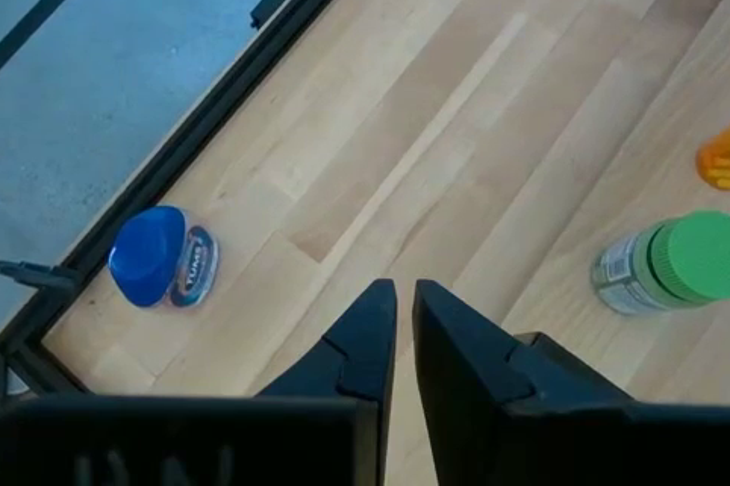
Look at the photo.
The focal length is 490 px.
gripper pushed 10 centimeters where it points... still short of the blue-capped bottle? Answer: yes
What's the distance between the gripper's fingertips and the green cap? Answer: approximately 20.5 centimeters
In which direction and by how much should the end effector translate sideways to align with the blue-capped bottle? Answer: 13.9 centimeters to the left
